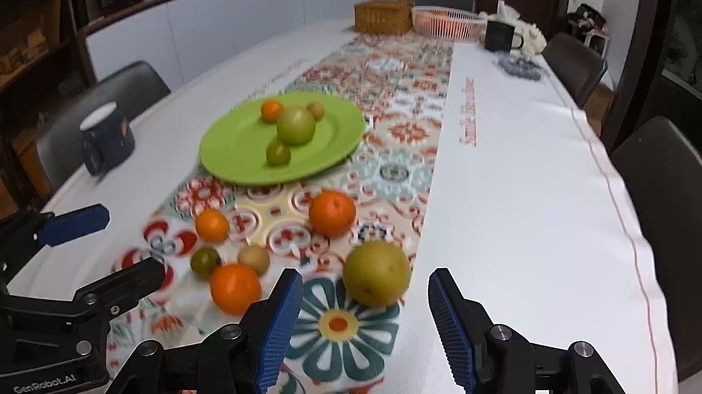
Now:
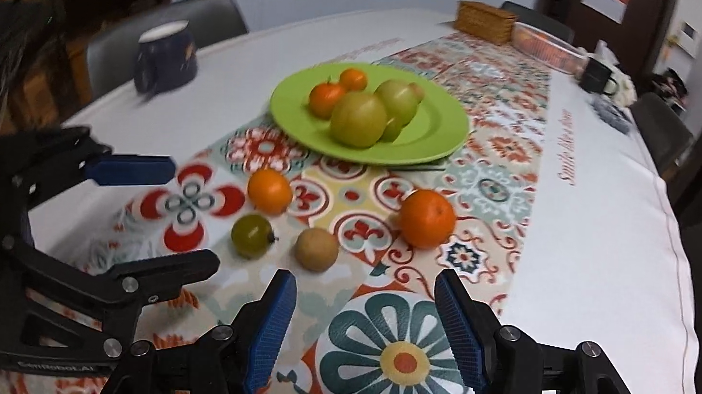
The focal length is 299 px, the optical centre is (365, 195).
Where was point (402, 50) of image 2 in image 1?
[306, 70]
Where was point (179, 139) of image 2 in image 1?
[136, 205]
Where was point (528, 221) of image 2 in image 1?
[430, 189]
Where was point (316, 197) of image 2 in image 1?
[249, 220]
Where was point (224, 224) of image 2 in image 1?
[185, 260]
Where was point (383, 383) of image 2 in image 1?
[325, 343]
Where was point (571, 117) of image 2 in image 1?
[473, 83]
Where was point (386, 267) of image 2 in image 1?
[309, 258]
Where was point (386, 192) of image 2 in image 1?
[301, 201]
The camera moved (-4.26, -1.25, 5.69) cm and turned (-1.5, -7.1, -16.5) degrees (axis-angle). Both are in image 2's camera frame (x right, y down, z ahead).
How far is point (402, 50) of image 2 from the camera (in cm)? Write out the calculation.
In image 1: (306, 70)
Lens distortion: too large to triangulate
Depth by eye ≈ 52.2 cm
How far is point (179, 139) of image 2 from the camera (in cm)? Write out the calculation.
In image 1: (136, 205)
Lens distortion: too large to triangulate
Depth by eye ≈ 26.4 cm
